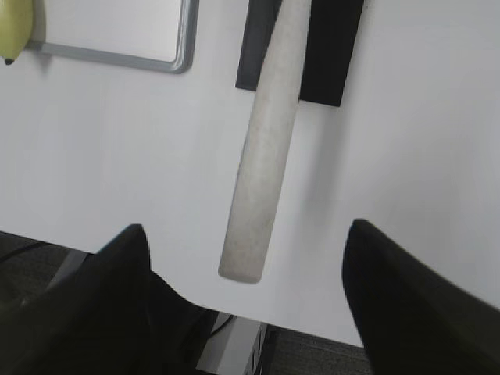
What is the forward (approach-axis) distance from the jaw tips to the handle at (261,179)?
about 1.3 inches
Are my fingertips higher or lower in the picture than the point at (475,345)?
higher
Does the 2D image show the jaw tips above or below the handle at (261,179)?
below
